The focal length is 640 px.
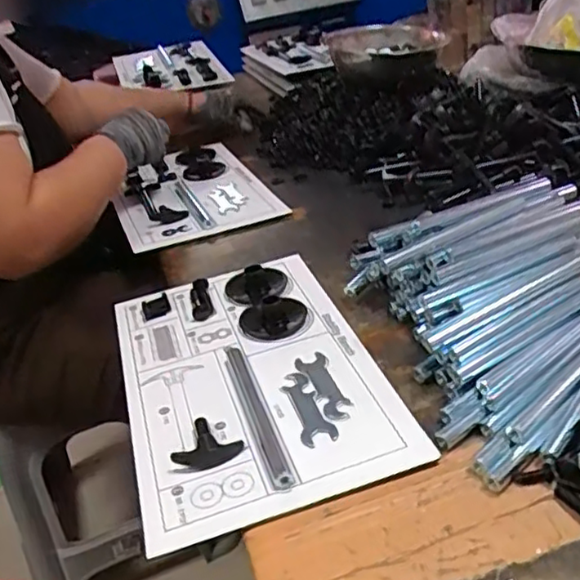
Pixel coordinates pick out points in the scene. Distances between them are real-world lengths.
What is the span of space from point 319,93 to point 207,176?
259 millimetres

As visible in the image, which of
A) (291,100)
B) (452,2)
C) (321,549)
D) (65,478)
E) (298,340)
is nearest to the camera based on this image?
(321,549)

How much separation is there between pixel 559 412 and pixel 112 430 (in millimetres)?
1314

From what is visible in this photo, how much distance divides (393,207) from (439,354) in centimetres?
41.1

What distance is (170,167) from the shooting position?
119.9cm

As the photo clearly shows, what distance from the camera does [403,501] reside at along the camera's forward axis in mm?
463

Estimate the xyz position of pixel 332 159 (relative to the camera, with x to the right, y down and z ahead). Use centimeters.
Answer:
(7.3, -22.1, 109.1)

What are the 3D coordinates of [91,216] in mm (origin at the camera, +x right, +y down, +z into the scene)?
(-266, -98, 876)

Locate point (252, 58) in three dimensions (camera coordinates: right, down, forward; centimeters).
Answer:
(-9.6, -59.9, 167.2)

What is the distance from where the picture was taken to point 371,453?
50.2cm

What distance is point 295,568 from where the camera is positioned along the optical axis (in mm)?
430

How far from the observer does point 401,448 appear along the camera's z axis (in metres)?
0.50

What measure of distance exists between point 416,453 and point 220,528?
0.523 ft

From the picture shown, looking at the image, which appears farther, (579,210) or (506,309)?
(579,210)

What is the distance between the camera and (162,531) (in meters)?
0.47

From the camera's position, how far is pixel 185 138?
4.603 feet

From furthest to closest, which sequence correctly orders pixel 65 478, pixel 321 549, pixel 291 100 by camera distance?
pixel 65 478 → pixel 291 100 → pixel 321 549

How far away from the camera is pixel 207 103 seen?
129.2 cm

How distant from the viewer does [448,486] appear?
470 mm

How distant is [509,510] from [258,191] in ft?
2.26

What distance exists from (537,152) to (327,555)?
716 mm

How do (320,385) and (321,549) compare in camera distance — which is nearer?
(321,549)

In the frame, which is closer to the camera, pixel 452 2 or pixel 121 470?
pixel 452 2
